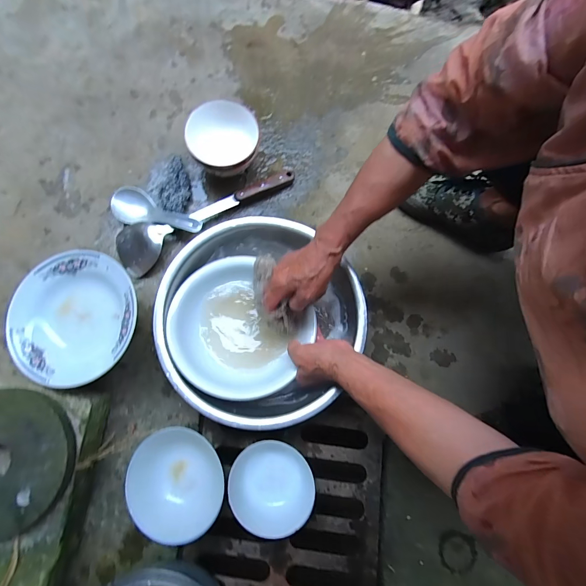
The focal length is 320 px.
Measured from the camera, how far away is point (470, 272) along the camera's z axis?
2.008 feet

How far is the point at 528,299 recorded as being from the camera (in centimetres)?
29.3

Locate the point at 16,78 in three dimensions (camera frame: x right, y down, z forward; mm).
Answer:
(-587, -453, 636)

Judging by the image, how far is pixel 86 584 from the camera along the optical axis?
447mm

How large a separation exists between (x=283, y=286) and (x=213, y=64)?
1.892 ft

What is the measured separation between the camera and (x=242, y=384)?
0.454 meters

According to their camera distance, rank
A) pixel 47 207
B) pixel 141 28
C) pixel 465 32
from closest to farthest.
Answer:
1. pixel 47 207
2. pixel 141 28
3. pixel 465 32

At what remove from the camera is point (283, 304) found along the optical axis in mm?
445

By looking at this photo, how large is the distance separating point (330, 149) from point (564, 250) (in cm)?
49.7

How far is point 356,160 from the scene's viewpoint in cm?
65.3

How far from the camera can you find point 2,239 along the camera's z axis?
0.563m

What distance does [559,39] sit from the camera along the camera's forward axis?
9.26 inches

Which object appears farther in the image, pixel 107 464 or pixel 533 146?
pixel 107 464

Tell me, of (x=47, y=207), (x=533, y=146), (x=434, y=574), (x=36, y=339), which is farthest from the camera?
(x=47, y=207)

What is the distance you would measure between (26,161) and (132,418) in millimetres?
550

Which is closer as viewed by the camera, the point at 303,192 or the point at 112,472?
the point at 112,472

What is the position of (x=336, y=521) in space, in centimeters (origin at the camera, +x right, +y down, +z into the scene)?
(6.7, 36.4, 50.0)

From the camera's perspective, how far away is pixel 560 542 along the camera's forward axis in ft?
0.682

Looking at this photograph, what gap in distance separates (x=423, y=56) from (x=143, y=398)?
90.1cm

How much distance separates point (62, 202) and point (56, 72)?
0.300 m

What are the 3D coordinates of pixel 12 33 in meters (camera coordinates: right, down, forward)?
(-0.620, -0.571, 0.664)

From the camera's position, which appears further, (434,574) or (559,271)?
(434,574)

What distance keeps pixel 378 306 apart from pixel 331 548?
39.7cm
